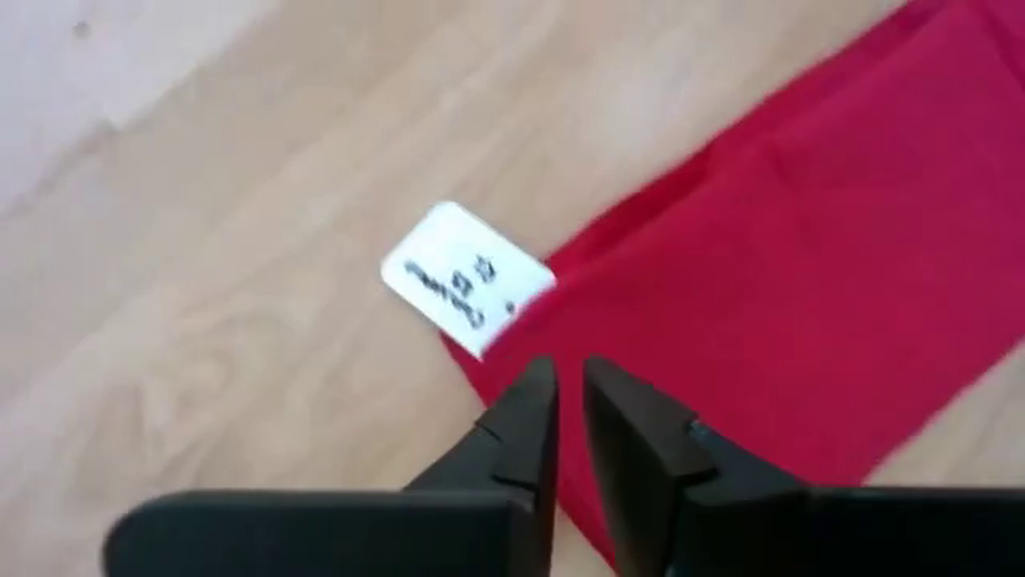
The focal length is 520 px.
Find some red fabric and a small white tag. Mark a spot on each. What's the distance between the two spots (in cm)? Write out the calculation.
Red fabric: pixel (801, 274), depth ≈ 19.3 cm
Small white tag: pixel (466, 300), depth ≈ 18.0 cm
Offset across the image ≈ 12.4 cm
Depth offset = 19.3 − 18.0 = 1.3 cm
Straight-line distance = √(offset across the image² + depth offset²) = √(12.4² + 1.3²) = 12.5 cm
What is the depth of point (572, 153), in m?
0.20
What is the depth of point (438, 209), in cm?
18.5
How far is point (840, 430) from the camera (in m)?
0.18
